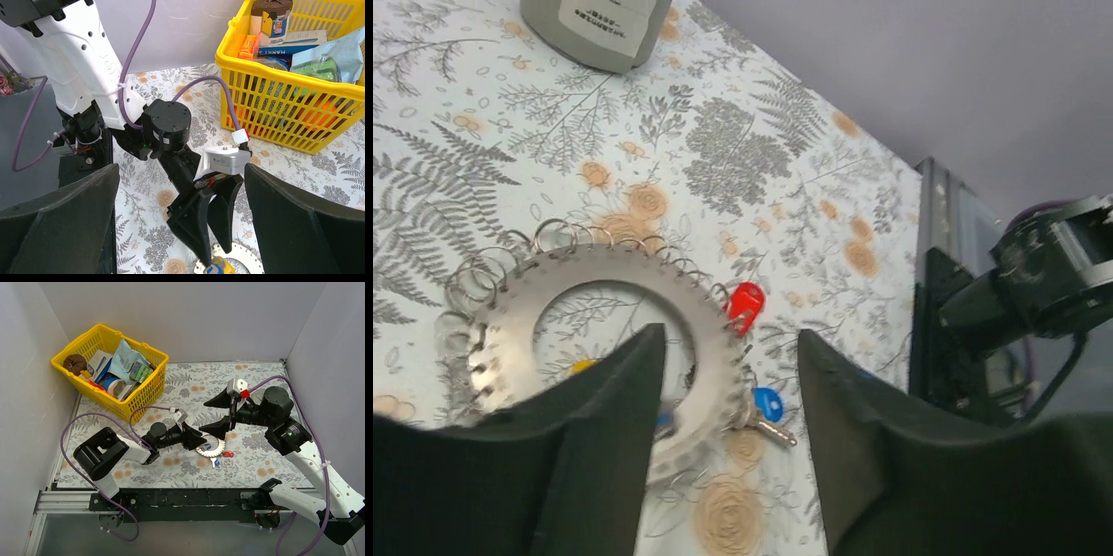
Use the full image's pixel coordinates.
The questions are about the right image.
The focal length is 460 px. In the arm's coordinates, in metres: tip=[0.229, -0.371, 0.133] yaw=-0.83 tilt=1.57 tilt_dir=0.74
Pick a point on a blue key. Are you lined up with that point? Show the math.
Blue key: pixel (766, 405)
Spot straight below the gripper: (622, 442)
Offset right in the picture ≈ 0.080 m
Offset up in the picture ≈ 0.035 m
Picture right, in the arm's axes = (cos(yaw), sin(yaw)) = (cos(-0.83), sin(-0.83)) = (0.675, -0.738)
Picture up, in the arm's axes = (-sin(yaw), cos(yaw)) = (0.738, 0.675)
Move = offset right · picture right + offset up · picture up = 0.080 · (0.675, -0.738) + 0.035 · (0.738, 0.675) = (0.080, -0.035) m
New position = tip + move = (0.229, -0.371) + (0.080, -0.035) = (0.309, -0.406) m
Distance to move = √(0.080² + (-0.035)²) = 0.087 m
Lined up (within 0.02 m)? 0.087 ≥ 0.02, so no
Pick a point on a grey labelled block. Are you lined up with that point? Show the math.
Grey labelled block: pixel (600, 22)
Spot straight below the gripper: (622, 442)
Offset right in the picture ≈ -0.083 m
Offset up in the picture ≈ 0.279 m
Picture right, in the arm's axes = (cos(yaw), sin(yaw)) = (cos(-0.83), sin(-0.83)) = (0.675, -0.738)
Picture up, in the arm's axes = (-sin(yaw), cos(yaw)) = (0.738, 0.675)
Move = offset right · picture right + offset up · picture up = -0.083 · (0.675, -0.738) + 0.279 · (0.738, 0.675) = (0.150, 0.250) m
New position = tip + move = (0.229, -0.371) + (0.150, 0.250) = (0.379, -0.121) m
Distance to move = √(0.150² + 0.250²) = 0.292 m
Lined up (within 0.02 m)? 0.292 ≥ 0.02, so no
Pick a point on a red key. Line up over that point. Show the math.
Red key: pixel (745, 304)
Spot straight below the gripper: (622, 442)
Offset right in the picture ≈ 0.063 m
Offset up in the picture ≈ 0.100 m
Picture right, in the arm's axes = (cos(yaw), sin(yaw)) = (cos(-0.83), sin(-0.83)) = (0.675, -0.738)
Picture up, in the arm's axes = (-sin(yaw), cos(yaw)) = (0.738, 0.675)
Move = offset right · picture right + offset up · picture up = 0.063 · (0.675, -0.738) + 0.100 · (0.738, 0.675) = (0.116, 0.021) m
New position = tip + move = (0.229, -0.371) + (0.116, 0.021) = (0.345, -0.350) m
Distance to move = √(0.116² + 0.021²) = 0.118 m
Lined up to begin with (within 0.02 m)? 0.118 ≥ 0.02, so no
